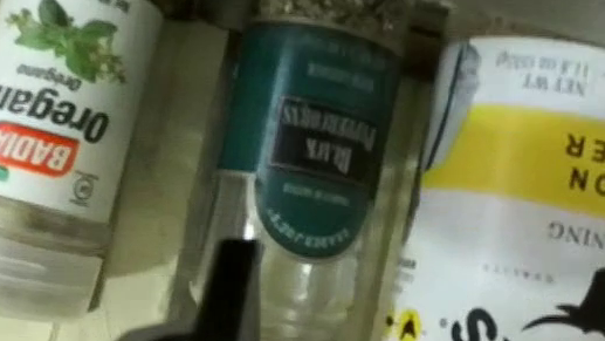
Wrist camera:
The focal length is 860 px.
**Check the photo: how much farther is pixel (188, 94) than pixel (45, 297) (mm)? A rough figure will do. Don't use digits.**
fifty-nine millimetres

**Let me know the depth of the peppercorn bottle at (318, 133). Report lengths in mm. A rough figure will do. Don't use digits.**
two hundred thirteen millimetres

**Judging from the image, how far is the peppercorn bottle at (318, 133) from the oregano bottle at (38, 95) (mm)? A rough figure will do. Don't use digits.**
sixty-eight millimetres

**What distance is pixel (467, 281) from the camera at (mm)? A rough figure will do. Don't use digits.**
two hundred ten millimetres

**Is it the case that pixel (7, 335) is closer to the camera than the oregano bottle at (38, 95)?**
no

